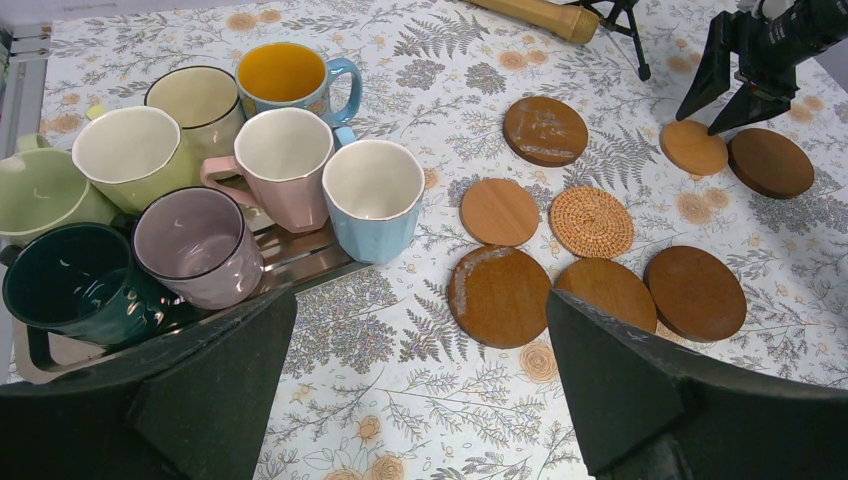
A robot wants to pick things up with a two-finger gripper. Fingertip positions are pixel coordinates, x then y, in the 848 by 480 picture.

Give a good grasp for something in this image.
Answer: [[320, 205], [425, 211]]

